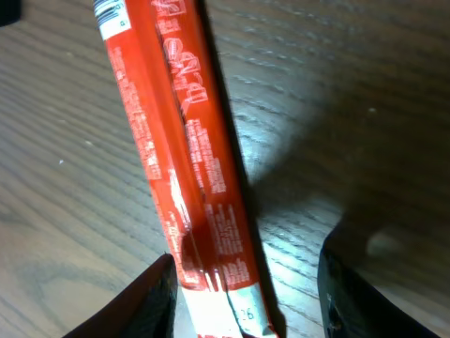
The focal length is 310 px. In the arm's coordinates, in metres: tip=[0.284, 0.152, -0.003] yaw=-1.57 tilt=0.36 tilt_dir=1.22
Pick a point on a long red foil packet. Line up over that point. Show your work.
Long red foil packet: at (152, 29)
Spot straight below the gripper: (242, 276)
Error right in the image ≈ -0.025 m
Error up in the image ≈ 0.072 m
Image right, in the arm's axes = (cos(yaw), sin(yaw)) = (cos(-1.57), sin(-1.57)) = (0.001, -1.000)
Image up, in the arm's axes = (-sin(yaw), cos(yaw)) = (1.000, 0.001)
Move = error right · image right + error up · image up = -0.025 · (0.001, -1.000) + 0.072 · (1.000, 0.001) = (0.072, 0.025) m
Target = tip + move = (0.284, 0.152) + (0.072, 0.025) = (0.356, 0.177) m
Distance to move = √(0.072² + 0.025²) = 0.076 m
Lined up before moving (within 0.02 m)? 0.076 ≥ 0.02, so no
